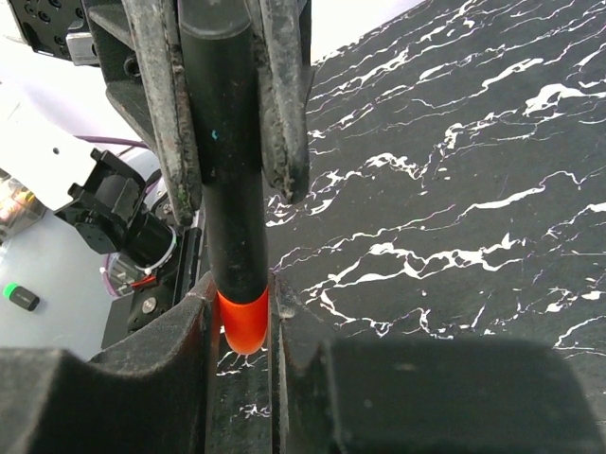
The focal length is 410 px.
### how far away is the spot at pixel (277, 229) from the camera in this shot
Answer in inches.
It's roughly 17 inches from the lens.

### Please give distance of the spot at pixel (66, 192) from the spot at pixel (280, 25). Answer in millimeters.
Approximately 377 millimeters.

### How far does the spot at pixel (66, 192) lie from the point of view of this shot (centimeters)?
It's about 38 centimeters away.

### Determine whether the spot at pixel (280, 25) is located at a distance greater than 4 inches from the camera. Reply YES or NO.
NO

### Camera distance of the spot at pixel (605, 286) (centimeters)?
27 centimeters from the camera.

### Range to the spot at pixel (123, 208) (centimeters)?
Roughly 41 centimeters from the viewpoint.

